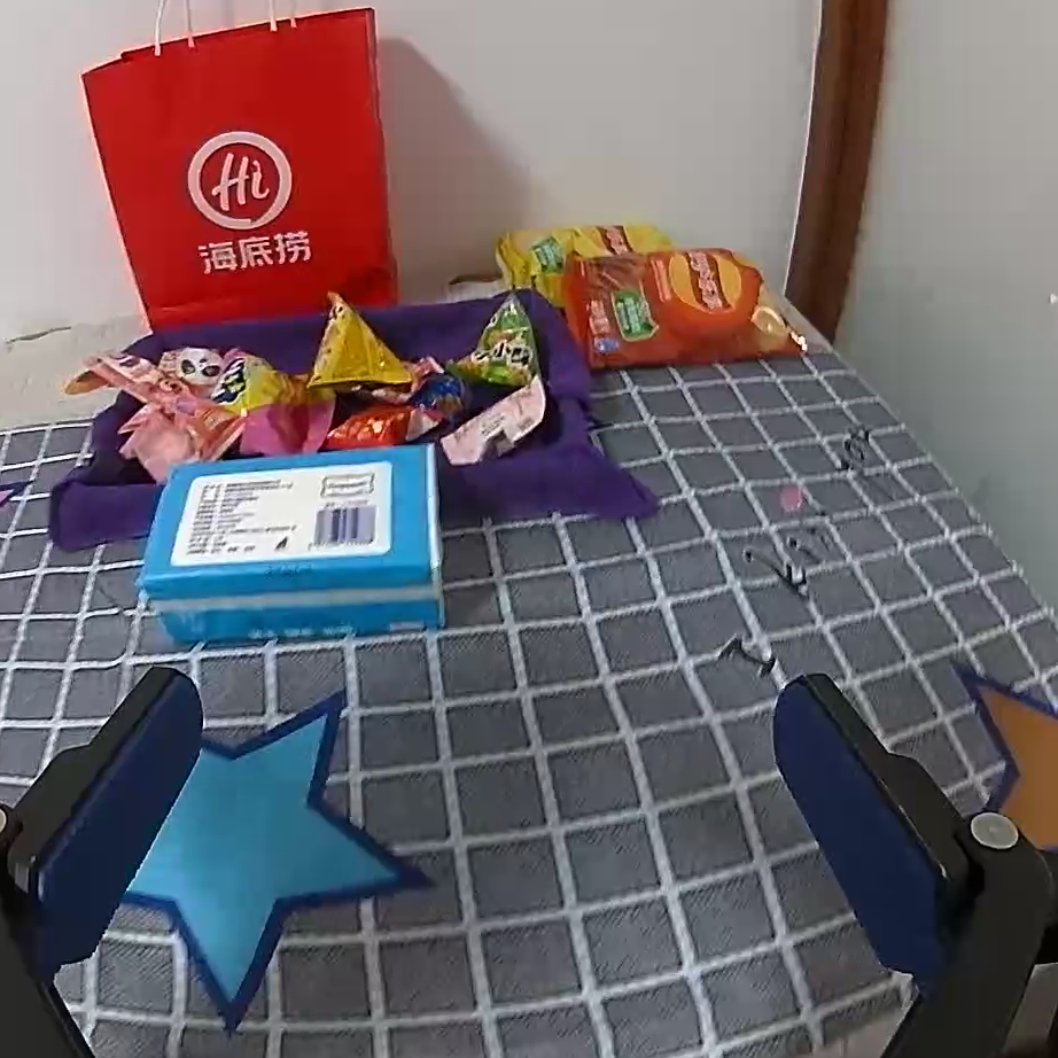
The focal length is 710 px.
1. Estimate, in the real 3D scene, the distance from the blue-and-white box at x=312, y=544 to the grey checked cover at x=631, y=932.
234 millimetres
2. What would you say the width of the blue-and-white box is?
98 millimetres
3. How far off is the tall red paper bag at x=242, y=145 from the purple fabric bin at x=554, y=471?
344 millimetres
